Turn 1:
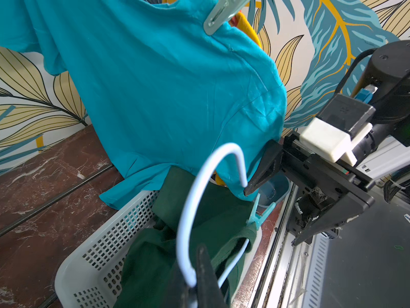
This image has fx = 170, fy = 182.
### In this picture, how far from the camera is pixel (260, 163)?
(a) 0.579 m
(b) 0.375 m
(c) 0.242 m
c

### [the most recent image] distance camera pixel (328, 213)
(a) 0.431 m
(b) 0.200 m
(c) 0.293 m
b

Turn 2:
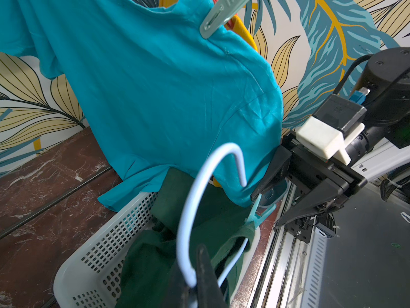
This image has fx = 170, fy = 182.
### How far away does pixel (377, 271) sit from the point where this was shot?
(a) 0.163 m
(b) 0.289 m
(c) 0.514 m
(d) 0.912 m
c

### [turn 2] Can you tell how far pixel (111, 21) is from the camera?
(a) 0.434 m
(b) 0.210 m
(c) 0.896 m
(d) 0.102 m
b

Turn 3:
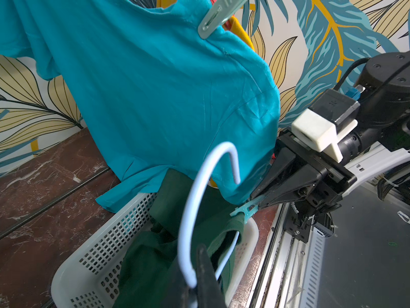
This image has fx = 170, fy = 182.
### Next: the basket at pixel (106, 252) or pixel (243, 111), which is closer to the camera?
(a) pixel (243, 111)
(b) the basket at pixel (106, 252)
a

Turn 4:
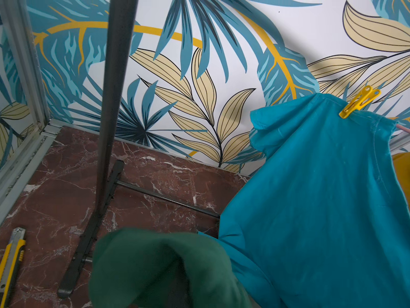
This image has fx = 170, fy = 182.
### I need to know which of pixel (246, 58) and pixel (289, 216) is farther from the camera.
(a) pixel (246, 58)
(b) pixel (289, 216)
a

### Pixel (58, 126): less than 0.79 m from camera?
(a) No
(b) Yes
b

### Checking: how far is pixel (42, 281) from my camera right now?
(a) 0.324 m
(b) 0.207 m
a

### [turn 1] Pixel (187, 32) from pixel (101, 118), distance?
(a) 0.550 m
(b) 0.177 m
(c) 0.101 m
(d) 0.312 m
d

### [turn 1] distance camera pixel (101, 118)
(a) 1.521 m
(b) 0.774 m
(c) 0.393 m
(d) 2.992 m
c

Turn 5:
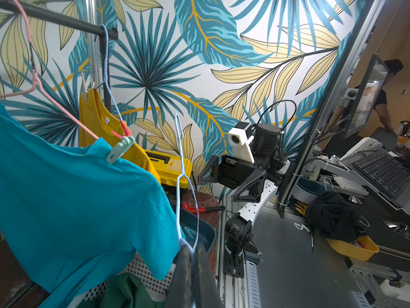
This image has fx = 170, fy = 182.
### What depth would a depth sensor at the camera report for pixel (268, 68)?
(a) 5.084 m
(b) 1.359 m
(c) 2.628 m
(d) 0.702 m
d

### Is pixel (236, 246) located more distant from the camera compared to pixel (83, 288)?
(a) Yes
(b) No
a

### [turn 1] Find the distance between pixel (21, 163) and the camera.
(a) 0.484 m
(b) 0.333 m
a

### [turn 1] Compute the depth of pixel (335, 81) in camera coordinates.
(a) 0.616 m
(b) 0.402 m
a

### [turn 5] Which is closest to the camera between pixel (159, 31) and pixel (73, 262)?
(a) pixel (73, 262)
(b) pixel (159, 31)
a

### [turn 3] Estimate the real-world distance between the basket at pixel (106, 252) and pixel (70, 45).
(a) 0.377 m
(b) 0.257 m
a

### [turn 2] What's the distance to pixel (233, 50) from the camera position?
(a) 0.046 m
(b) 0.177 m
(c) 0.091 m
b

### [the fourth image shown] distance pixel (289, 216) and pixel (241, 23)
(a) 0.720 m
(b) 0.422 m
b

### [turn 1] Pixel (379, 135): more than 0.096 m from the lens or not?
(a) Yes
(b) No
a

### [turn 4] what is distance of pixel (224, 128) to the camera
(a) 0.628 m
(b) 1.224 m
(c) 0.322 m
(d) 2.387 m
a

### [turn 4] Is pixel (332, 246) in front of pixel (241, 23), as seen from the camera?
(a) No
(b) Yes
b

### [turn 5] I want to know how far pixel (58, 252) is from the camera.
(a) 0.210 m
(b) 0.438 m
b

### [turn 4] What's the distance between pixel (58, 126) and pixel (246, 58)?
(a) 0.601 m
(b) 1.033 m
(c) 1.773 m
a

